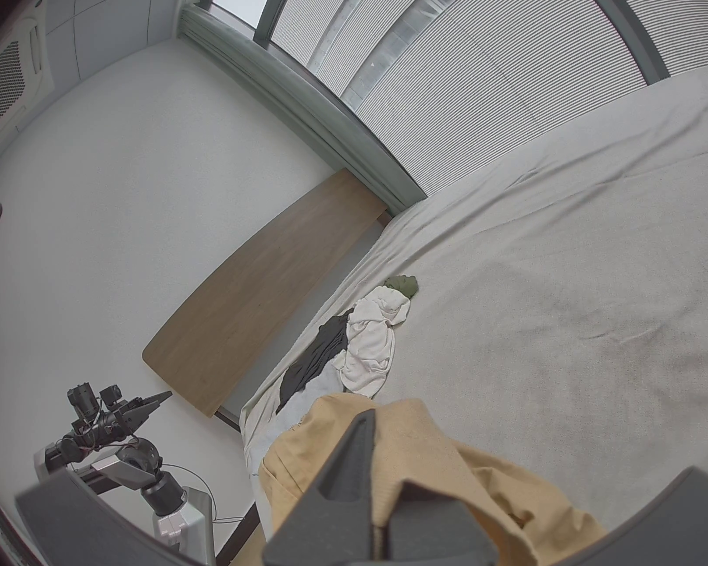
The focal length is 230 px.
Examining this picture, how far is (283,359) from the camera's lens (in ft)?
2.895

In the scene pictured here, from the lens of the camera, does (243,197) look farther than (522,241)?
Yes

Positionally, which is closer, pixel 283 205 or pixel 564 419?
pixel 564 419

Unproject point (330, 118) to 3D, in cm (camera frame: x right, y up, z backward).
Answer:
(-15.3, 93.9, -114.2)

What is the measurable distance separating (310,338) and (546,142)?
1.124 m

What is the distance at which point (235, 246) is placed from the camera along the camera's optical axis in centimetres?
105.6

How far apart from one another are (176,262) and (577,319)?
50.95 inches

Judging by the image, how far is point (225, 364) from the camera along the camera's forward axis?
86.0 cm

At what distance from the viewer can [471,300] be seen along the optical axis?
34.4cm

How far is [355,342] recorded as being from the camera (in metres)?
0.483

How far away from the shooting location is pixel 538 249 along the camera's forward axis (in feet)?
0.949

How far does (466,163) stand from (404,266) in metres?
0.846

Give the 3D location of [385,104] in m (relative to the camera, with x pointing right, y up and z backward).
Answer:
(0.156, 1.019, -1.089)

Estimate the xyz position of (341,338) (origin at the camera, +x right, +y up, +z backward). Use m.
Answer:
(-0.034, -0.142, -0.572)

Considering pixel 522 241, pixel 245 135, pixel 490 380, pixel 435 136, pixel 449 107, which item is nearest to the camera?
pixel 490 380

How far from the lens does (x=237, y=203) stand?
110.5 centimetres

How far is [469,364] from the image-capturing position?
0.850 ft

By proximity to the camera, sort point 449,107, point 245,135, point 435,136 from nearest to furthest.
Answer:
point 449,107 < point 435,136 < point 245,135

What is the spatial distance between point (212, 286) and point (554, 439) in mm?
1131

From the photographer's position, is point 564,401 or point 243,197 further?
point 243,197

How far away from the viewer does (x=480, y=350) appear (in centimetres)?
26.0

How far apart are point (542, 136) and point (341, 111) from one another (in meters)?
1.105

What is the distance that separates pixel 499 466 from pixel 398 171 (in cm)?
137.6
